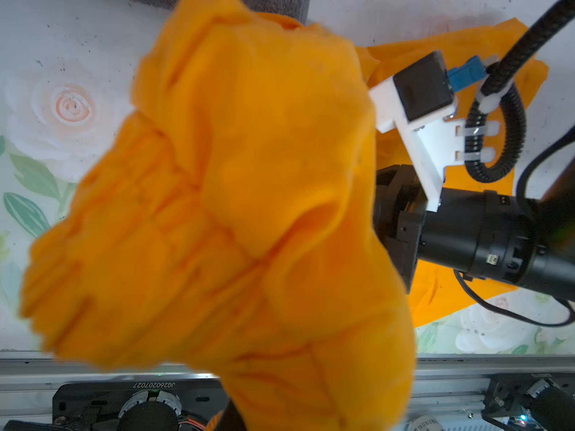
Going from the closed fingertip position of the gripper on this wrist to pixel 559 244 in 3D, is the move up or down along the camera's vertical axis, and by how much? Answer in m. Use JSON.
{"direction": "up", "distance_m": 0.033}

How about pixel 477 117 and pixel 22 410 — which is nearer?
pixel 477 117

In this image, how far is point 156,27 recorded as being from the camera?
207 millimetres

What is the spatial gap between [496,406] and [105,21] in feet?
2.31

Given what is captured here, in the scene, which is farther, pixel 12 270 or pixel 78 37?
pixel 12 270

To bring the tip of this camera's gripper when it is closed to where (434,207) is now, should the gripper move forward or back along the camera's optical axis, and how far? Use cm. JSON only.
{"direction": "forward", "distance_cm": 7.3}

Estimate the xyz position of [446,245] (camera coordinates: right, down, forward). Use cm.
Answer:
(11.0, 1.9, 17.6)

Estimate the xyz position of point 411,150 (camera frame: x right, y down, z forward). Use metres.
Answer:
(0.081, -0.040, 0.162)

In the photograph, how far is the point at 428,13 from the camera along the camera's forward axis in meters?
0.27

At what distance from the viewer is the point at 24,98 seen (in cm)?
19.5

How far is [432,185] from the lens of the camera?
16.4cm

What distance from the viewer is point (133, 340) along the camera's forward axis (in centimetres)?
7.5

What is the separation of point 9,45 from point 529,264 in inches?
16.30

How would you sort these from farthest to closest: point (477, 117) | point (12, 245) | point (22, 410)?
point (22, 410)
point (12, 245)
point (477, 117)

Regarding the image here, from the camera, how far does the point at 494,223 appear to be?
16.6 cm

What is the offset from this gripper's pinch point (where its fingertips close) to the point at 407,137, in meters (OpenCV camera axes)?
(0.084, -0.096, 0.065)

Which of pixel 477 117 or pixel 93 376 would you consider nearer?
pixel 477 117

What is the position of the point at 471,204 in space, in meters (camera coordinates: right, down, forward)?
(0.126, -0.007, 0.174)

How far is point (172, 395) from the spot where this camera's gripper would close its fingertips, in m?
0.24

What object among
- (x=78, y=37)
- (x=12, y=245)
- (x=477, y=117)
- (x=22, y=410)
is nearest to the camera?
(x=477, y=117)

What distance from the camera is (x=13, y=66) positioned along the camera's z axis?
0.19 m

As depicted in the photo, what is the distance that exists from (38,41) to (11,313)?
24.2cm

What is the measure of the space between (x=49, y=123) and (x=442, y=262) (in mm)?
345

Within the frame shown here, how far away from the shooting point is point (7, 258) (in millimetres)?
217

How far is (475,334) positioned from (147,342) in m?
0.47

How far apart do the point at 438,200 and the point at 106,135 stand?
0.924 feet

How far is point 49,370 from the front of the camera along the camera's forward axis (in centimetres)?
24.8
